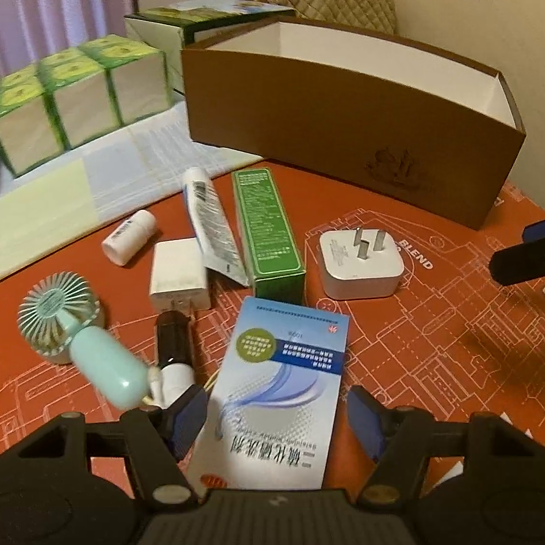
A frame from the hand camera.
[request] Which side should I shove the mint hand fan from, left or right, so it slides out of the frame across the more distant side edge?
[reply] left
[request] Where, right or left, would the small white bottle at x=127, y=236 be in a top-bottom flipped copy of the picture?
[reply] left
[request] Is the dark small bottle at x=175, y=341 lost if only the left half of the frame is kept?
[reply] no
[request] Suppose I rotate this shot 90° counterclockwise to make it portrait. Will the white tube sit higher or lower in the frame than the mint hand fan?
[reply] higher
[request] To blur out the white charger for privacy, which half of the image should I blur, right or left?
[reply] left
